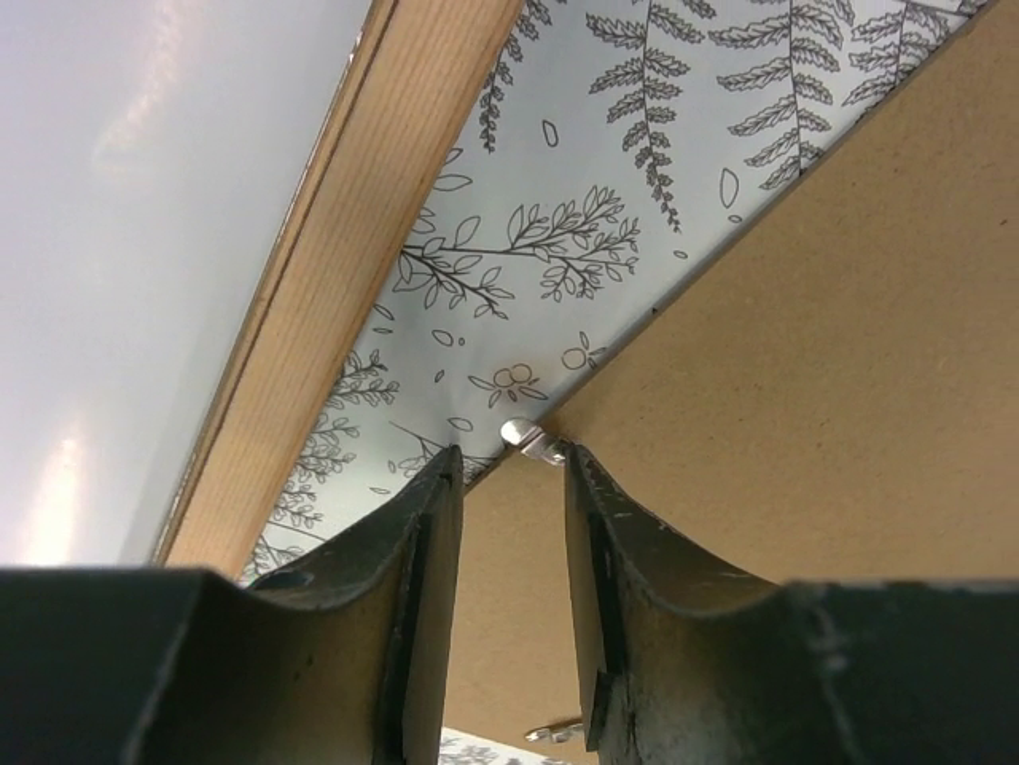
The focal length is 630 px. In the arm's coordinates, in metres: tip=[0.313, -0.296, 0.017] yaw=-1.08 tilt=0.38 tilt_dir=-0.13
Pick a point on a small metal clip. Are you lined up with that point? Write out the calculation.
Small metal clip: pixel (518, 431)
Where the gripper would land: (506, 454)
Offset right in the image ≈ 0.003 m
Offset up in the image ≈ 0.006 m
Image right, in the arm's axes = (cos(yaw), sin(yaw)) = (cos(-1.08), sin(-1.08)) = (0.471, -0.882)
Image up, in the arm's axes = (-sin(yaw), cos(yaw)) = (0.882, 0.471)
Move = offset right × image right + offset up × image up = 0.003 × (0.471, -0.882) + 0.006 × (0.882, 0.471) = (0.007, 0.000) m
New position = tip + move = (0.313, -0.296) + (0.007, 0.000) = (0.320, -0.296) m
Distance to move = √(0.007² + 0.000²) = 0.007 m
Lined up (within 0.02 m)? 0.007 < 0.02, so yes
